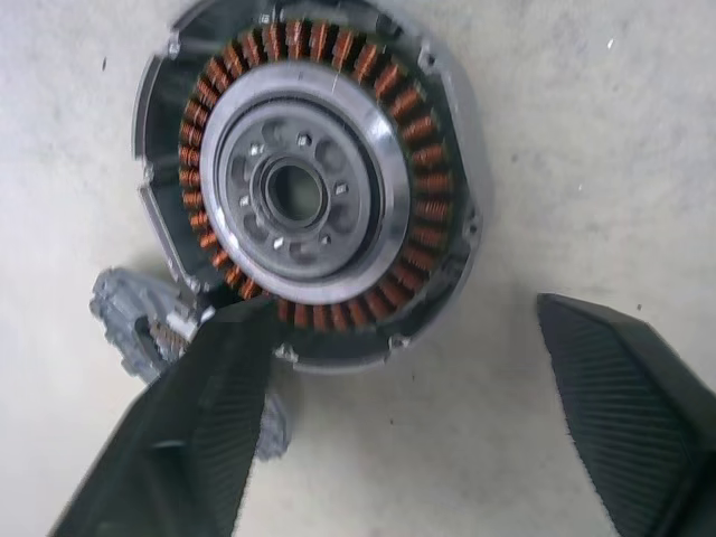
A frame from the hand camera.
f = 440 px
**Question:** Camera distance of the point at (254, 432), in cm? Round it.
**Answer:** 8 cm

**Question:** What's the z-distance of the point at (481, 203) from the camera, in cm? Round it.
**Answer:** 10 cm

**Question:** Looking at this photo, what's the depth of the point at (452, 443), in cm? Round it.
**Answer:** 13 cm

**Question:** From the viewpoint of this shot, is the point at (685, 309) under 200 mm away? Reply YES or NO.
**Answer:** YES

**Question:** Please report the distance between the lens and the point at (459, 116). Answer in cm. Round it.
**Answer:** 9 cm

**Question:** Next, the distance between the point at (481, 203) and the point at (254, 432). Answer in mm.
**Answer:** 66 mm

